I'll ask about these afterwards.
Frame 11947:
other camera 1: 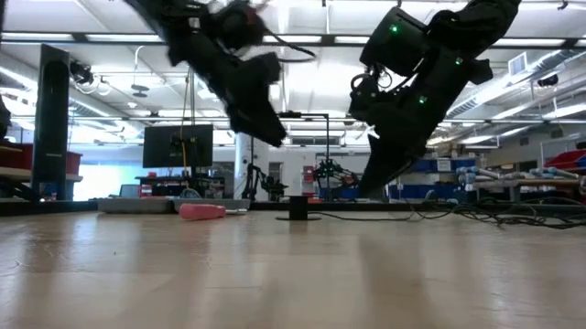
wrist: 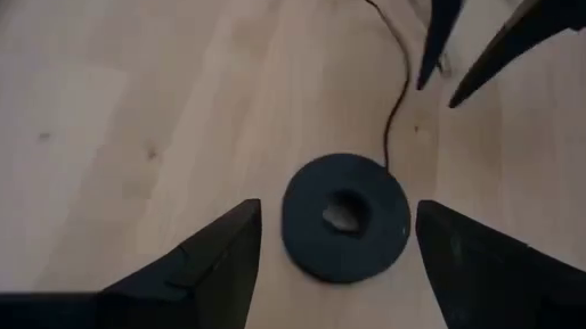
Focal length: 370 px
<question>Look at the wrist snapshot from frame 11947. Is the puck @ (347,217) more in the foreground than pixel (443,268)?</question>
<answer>no</answer>
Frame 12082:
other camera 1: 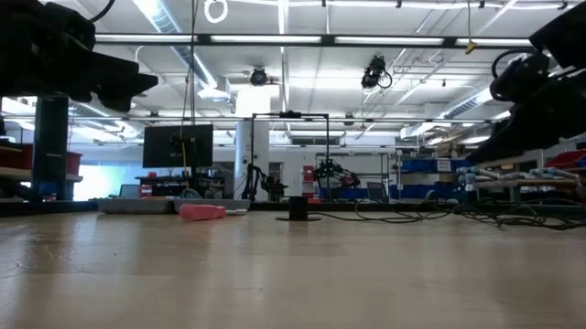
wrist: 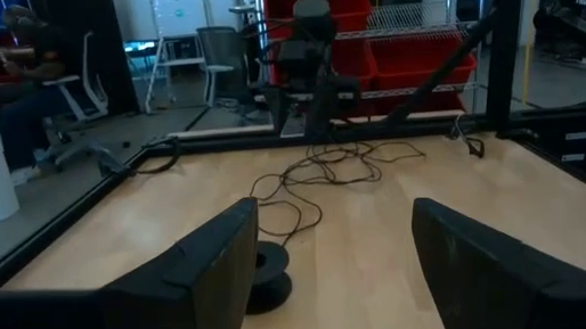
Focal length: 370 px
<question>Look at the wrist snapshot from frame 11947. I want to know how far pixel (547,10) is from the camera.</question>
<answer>Roughly 16.0 cm.</answer>
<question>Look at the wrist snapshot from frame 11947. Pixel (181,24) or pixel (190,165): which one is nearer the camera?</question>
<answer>Going with pixel (190,165).</answer>
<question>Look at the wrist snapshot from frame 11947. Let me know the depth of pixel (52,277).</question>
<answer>Maybe 21.1 cm.</answer>
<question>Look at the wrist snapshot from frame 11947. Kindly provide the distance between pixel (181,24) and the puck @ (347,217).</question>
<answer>Roughly 18.5 cm in a straight line.</answer>
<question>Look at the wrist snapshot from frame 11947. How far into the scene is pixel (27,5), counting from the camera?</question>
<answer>Maybe 27.4 cm.</answer>
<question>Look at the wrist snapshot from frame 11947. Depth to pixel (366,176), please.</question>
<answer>It's roughly 20.2 cm from the lens.</answer>
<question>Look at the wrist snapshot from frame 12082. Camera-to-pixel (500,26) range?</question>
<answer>I'd estimate 62.4 cm.</answer>
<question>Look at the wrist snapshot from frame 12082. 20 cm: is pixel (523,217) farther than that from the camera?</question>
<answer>yes</answer>
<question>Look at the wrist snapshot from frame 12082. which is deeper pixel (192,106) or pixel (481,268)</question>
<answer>Pixel (192,106) is more distant.</answer>
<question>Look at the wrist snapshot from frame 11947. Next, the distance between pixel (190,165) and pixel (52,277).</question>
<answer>About 9.6 cm apart.</answer>
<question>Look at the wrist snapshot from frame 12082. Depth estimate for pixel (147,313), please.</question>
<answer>Close to 4.6 cm.</answer>
